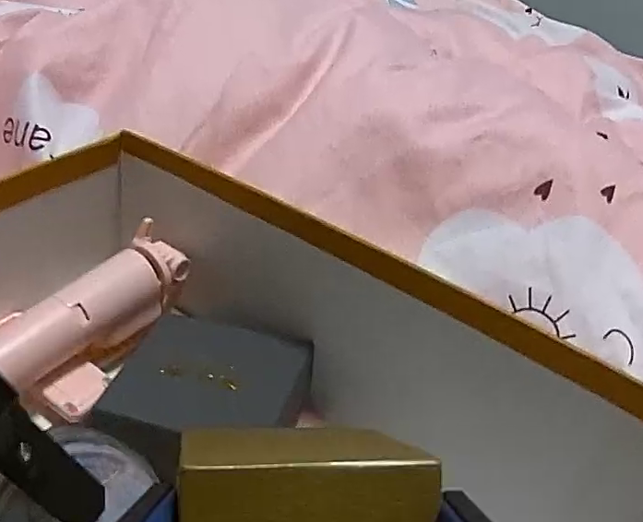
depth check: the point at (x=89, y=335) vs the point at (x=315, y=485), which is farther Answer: I'd go with the point at (x=89, y=335).
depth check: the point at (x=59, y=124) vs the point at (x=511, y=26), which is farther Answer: I'd go with the point at (x=511, y=26).
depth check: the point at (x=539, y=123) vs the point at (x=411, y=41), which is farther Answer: I'd go with the point at (x=411, y=41).
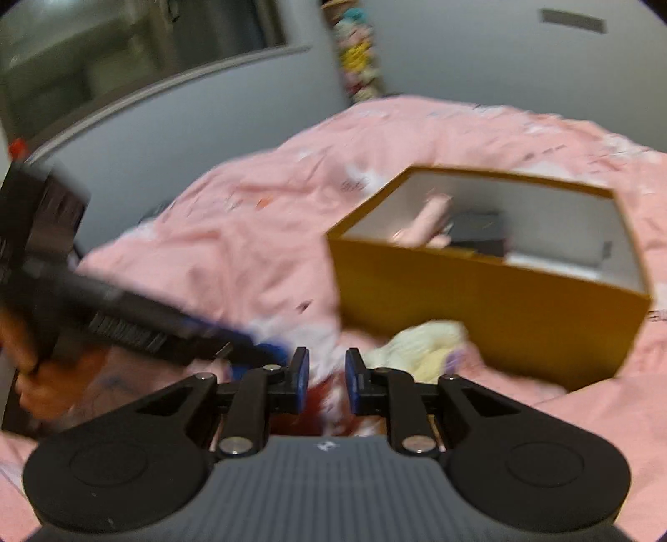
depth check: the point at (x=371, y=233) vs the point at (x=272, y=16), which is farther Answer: I'd go with the point at (x=272, y=16).
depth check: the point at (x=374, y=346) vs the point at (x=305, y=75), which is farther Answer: I'd go with the point at (x=305, y=75).
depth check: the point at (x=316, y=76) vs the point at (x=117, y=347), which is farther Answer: I'd go with the point at (x=316, y=76).
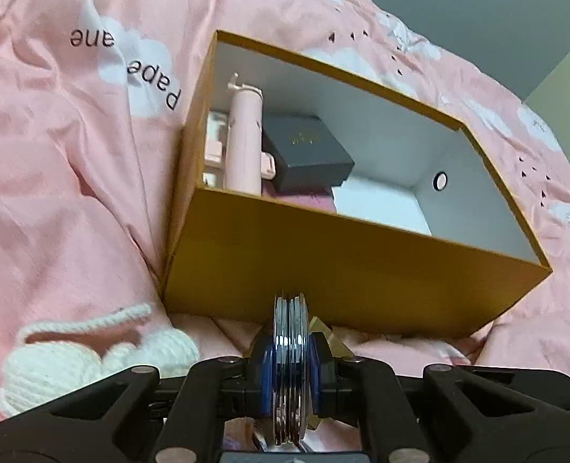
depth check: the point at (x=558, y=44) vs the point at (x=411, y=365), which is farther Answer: I'd go with the point at (x=558, y=44).
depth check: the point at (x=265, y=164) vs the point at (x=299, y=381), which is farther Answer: I'd go with the point at (x=265, y=164).
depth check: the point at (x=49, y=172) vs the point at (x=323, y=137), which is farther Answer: I'd go with the point at (x=323, y=137).
